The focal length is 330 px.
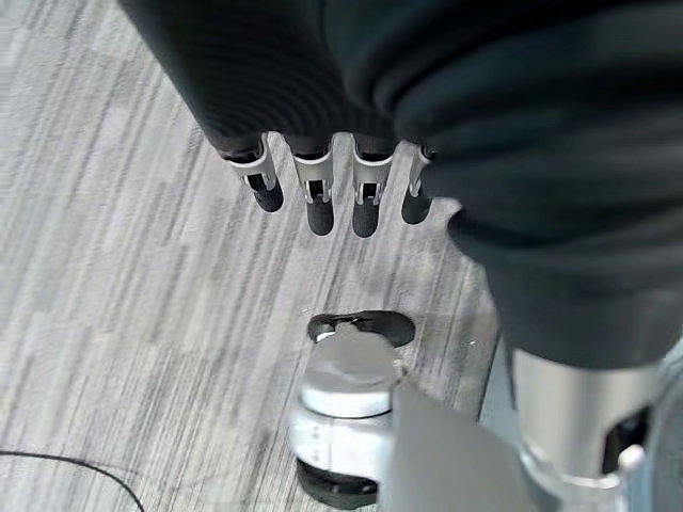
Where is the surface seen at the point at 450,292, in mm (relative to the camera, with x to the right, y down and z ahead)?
(183, 32, 598)

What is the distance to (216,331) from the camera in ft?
1.851

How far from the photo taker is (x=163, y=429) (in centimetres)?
54.8

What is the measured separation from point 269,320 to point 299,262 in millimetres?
111

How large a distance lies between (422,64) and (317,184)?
0.119 meters

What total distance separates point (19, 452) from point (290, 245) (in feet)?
1.806

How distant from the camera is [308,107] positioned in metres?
0.073

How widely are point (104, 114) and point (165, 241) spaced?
24.9 cm

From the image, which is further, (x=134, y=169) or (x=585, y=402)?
(x=134, y=169)

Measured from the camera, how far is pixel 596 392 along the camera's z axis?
0.065m

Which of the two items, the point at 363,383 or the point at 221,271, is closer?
the point at 363,383

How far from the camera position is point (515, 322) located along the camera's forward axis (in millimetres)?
68

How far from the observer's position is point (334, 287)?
1.905 ft

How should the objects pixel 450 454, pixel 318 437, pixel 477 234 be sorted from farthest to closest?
pixel 318 437, pixel 450 454, pixel 477 234

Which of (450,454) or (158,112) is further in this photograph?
(158,112)

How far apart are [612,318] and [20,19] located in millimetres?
950

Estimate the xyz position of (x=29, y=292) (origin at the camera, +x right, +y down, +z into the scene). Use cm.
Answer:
(-52.8, 2.9, 55.1)

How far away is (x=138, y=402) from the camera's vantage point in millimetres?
549

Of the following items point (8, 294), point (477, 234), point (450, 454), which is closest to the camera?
point (477, 234)

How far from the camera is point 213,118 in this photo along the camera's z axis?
82 mm

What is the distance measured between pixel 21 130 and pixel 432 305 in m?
0.778

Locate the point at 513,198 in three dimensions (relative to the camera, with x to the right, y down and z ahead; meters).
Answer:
(0.027, -0.012, 0.054)

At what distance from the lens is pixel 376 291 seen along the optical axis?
586mm
